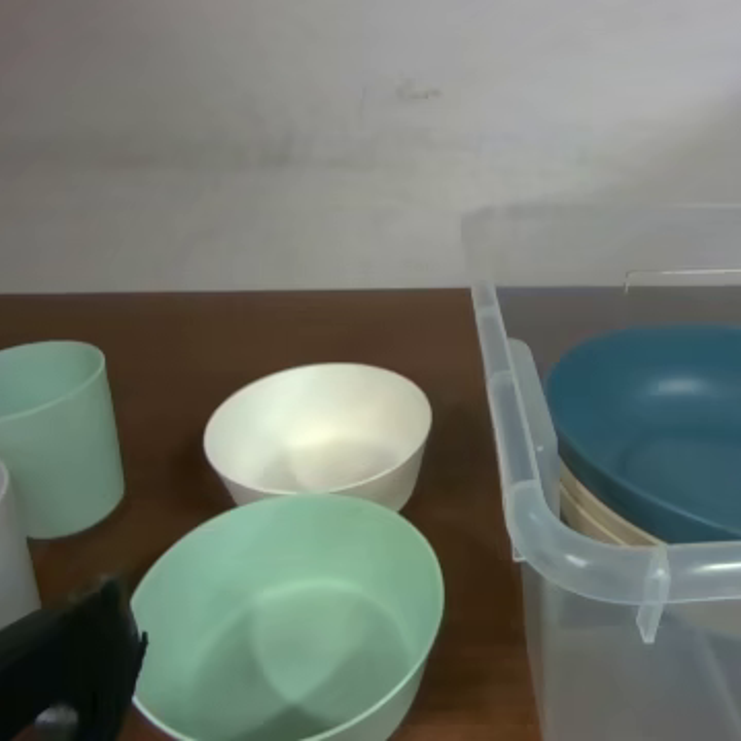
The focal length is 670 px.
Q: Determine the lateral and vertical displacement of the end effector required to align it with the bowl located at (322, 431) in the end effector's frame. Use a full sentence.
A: The alignment correction needed for the bowl located at (322, 431) in gripper coordinates is 3.4 inches left and 5.4 inches down.
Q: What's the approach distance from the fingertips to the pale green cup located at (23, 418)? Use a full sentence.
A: Depth-wise, along the approach, the pale green cup located at (23, 418) lies in front of the fingers by 7.4 inches.
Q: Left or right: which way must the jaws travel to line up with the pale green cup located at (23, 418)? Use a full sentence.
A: The pale green cup located at (23, 418) lies to the gripper's left.
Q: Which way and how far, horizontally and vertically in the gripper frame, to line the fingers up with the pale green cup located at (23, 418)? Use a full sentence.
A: To center the pale green cup located at (23, 418) on the tool axis, the gripper moves 7.8 inches left and 3.1 inches down.
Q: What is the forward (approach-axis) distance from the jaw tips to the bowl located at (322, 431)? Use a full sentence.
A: Depth-wise, along the approach, the bowl located at (322, 431) lies in front of the fingers by 10.8 inches.
